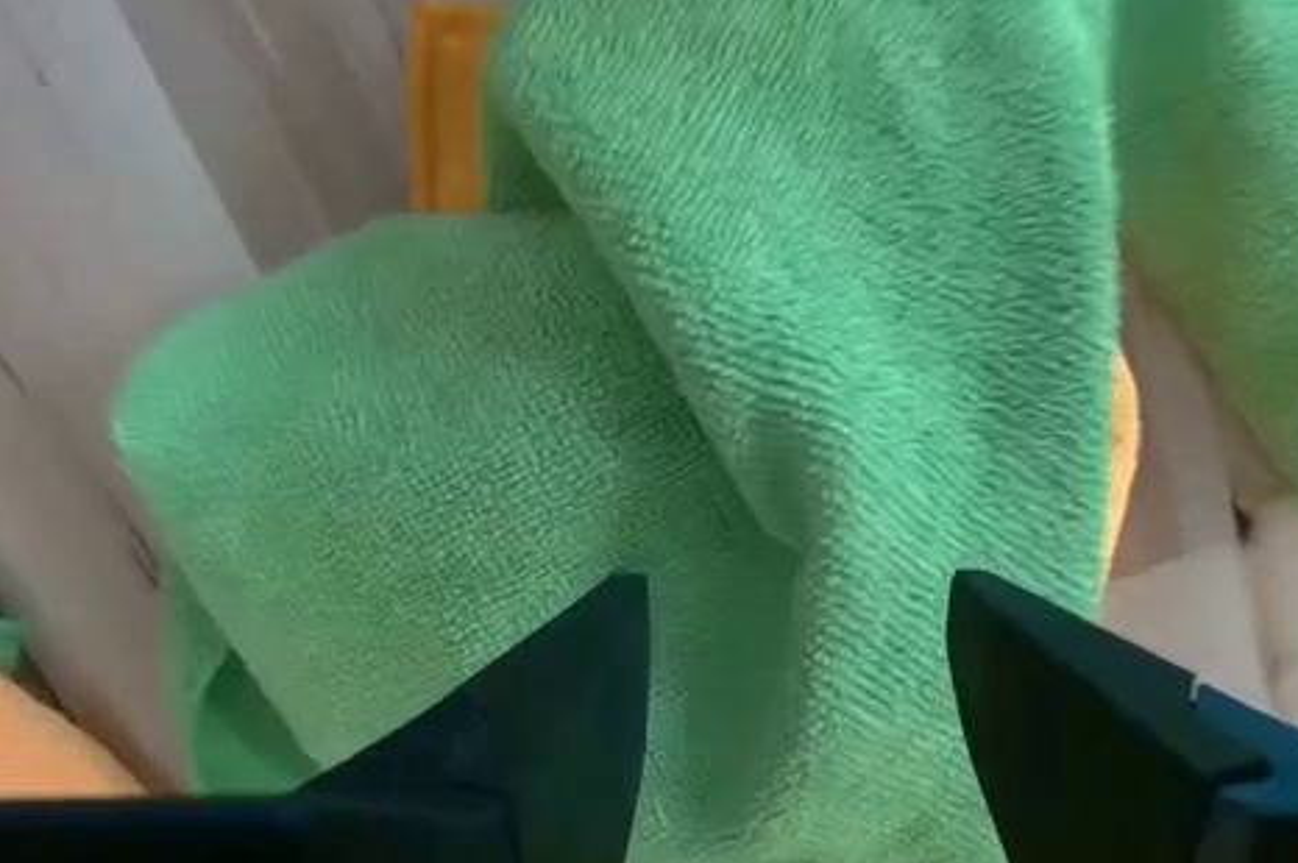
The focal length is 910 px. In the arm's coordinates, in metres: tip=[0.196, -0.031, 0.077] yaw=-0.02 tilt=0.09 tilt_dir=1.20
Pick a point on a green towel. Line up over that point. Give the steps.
Green towel: at (781, 552)
Spot straight below the gripper: (797, 547)
Offset right in the picture ≈ -0.001 m
Offset up in the picture ≈ -0.003 m
Picture right, in the arm's axes = (cos(yaw), sin(yaw)) = (cos(-0.02), sin(-0.02)) = (1.000, -0.020)
Picture up, in the arm's axes = (-sin(yaw), cos(yaw)) = (0.020, 1.000)
Move = offset right * picture right + offset up * picture up = -0.001 * (1.000, -0.020) + (-0.003) * (0.020, 1.000) = (-0.001, -0.003) m
New position = tip + move = (0.196, -0.031) + (-0.001, -0.003) = (0.195, -0.034) m
Distance to move = sqrt((-0.001)^2 + (-0.003)^2) = 0.003 m
Already lined up (within 0.02 m)? 0.003 < 0.02, so yes
